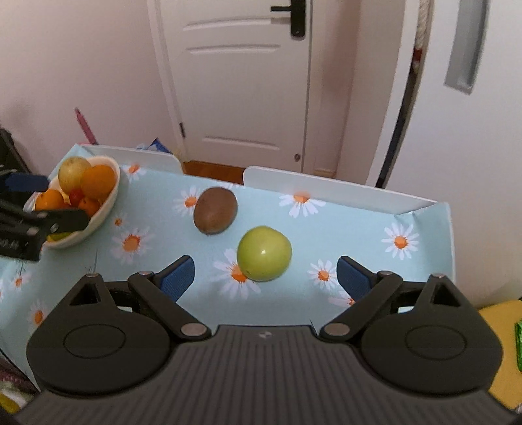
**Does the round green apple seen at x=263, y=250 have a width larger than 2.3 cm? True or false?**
true

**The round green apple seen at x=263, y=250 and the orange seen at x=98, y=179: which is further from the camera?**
orange

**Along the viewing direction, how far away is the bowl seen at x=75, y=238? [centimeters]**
25.8

